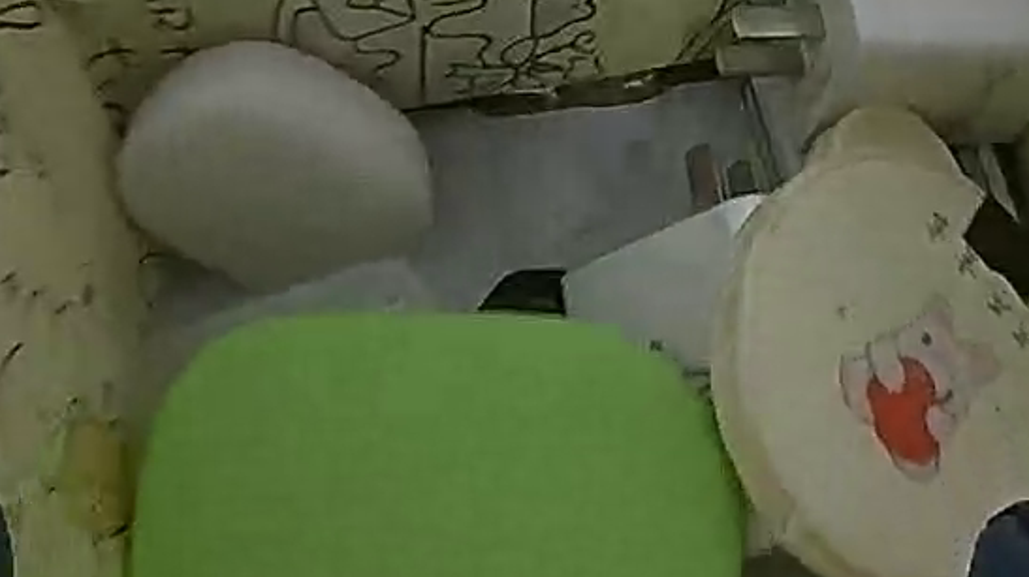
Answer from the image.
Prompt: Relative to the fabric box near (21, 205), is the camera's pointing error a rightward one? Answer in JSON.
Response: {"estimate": "yes"}

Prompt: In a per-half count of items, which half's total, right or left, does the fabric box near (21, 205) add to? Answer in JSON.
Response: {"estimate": "left"}

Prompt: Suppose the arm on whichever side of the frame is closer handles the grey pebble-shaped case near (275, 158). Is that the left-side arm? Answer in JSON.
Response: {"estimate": "yes"}

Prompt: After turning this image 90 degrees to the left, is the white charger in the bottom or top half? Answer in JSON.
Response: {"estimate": "top"}

